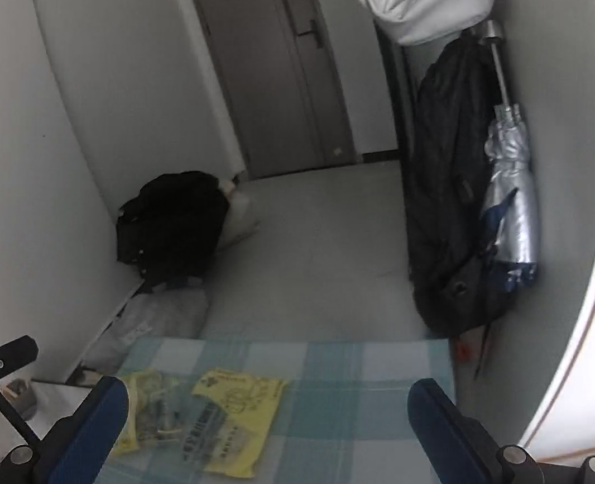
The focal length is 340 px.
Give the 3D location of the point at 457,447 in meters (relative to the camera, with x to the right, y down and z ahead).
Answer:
(0.042, 0.050, 0.068)

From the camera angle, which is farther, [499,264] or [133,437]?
[499,264]

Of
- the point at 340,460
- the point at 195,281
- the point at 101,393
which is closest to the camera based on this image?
the point at 101,393

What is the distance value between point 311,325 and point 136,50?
1647 mm

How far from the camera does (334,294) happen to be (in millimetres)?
1186

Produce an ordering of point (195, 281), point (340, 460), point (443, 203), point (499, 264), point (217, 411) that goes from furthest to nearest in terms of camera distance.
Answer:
point (195, 281) > point (443, 203) > point (499, 264) > point (217, 411) > point (340, 460)

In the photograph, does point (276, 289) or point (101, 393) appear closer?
point (101, 393)

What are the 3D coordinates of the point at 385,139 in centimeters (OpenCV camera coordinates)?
(63.3, -73.6, 232.8)

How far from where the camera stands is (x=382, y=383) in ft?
1.095

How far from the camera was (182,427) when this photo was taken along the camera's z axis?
0.305 meters

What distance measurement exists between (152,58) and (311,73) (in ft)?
3.469

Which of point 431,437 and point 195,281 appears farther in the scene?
point 195,281

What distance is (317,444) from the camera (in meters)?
0.289

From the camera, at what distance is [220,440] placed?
29.5 cm

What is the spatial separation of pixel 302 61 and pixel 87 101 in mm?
1479

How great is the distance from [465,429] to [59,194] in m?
1.327

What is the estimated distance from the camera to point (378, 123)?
7.484 ft

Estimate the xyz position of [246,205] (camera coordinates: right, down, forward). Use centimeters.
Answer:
(-23.4, -17.0, 160.0)

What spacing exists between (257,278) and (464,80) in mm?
1135

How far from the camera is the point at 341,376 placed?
357 mm

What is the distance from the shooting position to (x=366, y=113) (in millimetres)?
2262

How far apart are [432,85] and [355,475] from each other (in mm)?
451

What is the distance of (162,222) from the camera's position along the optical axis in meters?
1.148
